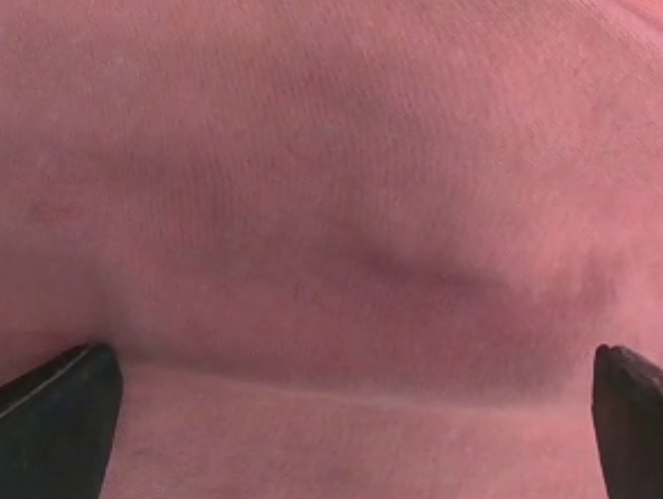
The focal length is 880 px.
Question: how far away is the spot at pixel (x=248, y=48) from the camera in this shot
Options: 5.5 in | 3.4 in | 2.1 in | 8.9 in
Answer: 5.5 in

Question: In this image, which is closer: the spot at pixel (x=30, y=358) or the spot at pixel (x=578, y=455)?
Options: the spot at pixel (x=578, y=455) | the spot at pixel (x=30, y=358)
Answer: the spot at pixel (x=30, y=358)

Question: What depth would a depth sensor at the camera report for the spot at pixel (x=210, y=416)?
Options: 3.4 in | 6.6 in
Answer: 6.6 in

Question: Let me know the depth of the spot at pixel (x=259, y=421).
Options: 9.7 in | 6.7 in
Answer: 6.7 in

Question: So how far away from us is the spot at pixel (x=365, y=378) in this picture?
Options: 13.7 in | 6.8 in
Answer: 6.8 in

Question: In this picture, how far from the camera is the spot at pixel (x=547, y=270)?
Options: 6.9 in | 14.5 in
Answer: 6.9 in

